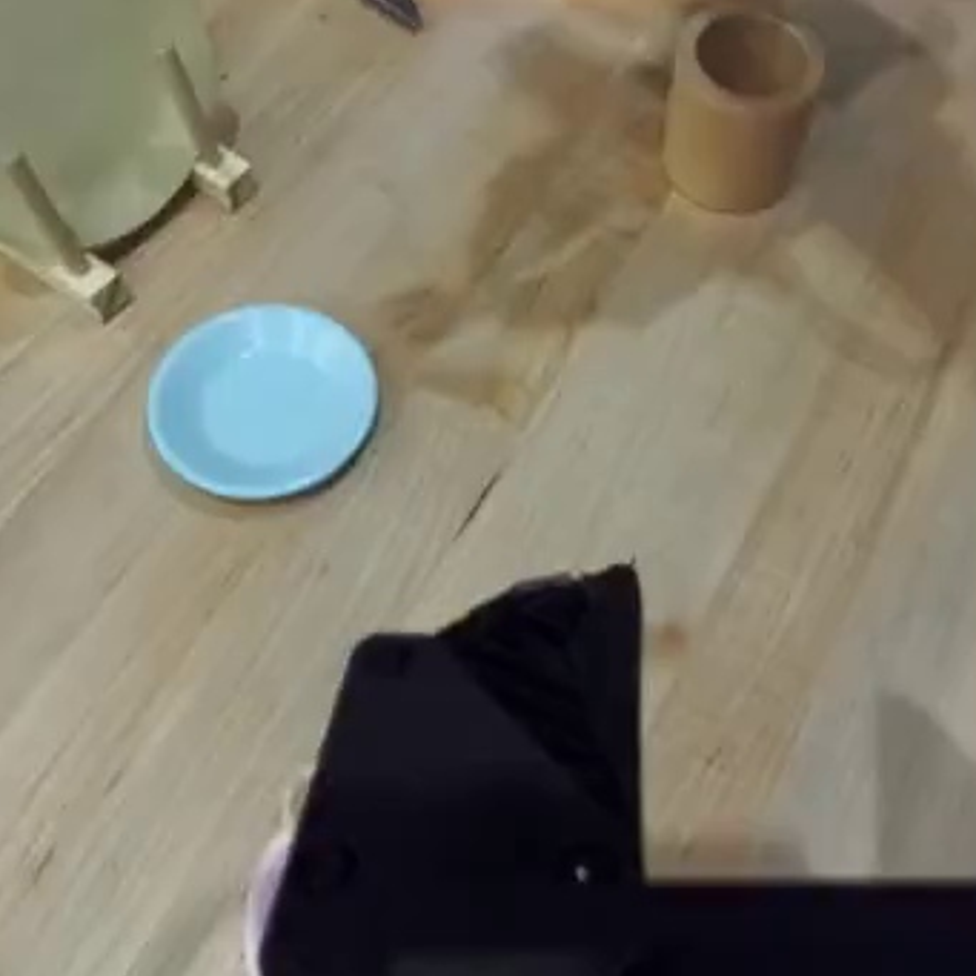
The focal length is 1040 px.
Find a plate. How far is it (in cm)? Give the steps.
Location: (267, 382)
Opposite edges: (150, 402), (376, 402)
Apparent span = 376 - 150 = 226 px
True span ≈ 7.7 cm
Distance from the camera = focal length × true span / apparent span = 1040 × 7.7 / 226 = 35.4 cm
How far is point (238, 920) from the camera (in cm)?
30.9
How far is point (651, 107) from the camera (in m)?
0.457
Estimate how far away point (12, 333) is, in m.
0.380
